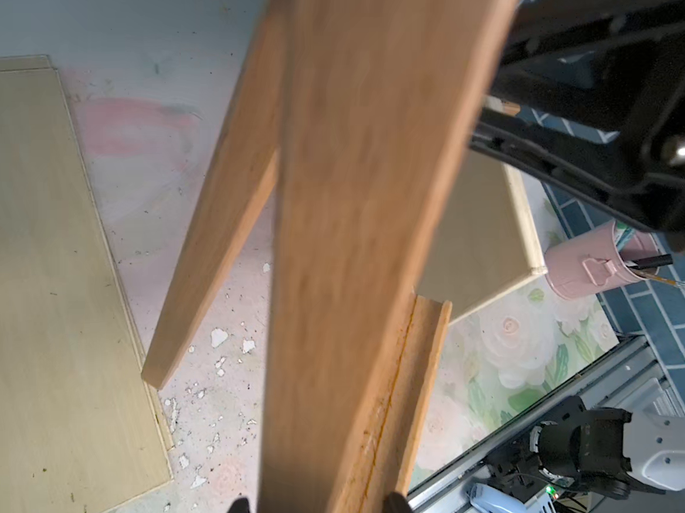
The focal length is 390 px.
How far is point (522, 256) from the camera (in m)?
0.210
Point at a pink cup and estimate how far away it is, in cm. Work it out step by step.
Pixel: (584, 271)
Edges: (593, 230), (609, 288)
Apparent size = sqrt((609 - 593)^2 + (288 - 230)^2) = 60 px
True size: about 8.6 cm
Depth = focal length * true size / apparent size = 390 * 8.6 / 60 = 55.9 cm
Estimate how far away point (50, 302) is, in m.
0.400
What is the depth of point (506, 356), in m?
0.592
